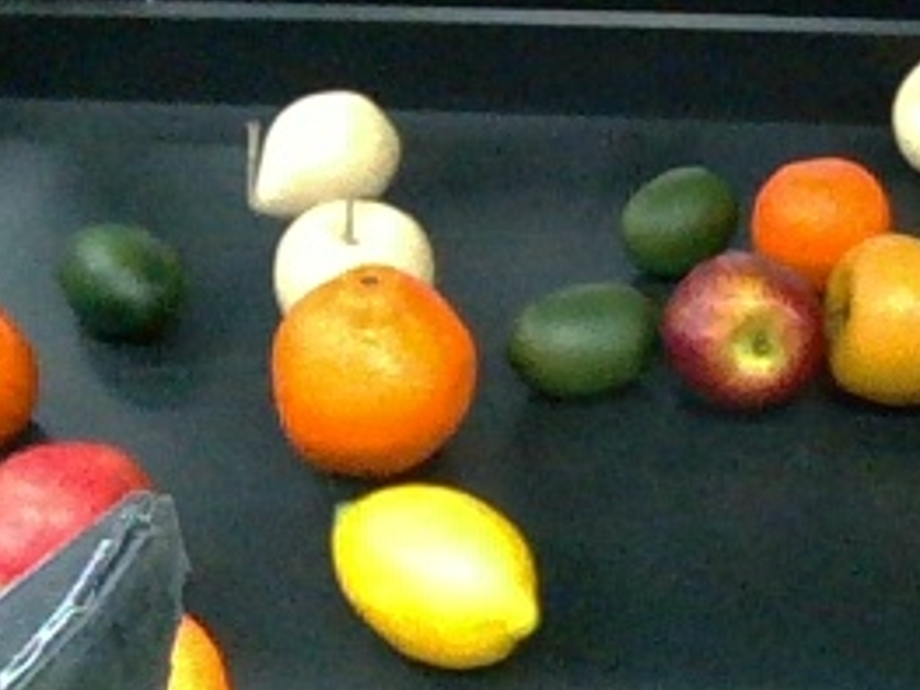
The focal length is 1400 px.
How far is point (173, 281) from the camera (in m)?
0.775
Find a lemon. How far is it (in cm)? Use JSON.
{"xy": [439, 572], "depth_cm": 56.9}
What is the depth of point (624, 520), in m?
0.678
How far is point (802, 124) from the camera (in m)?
0.993
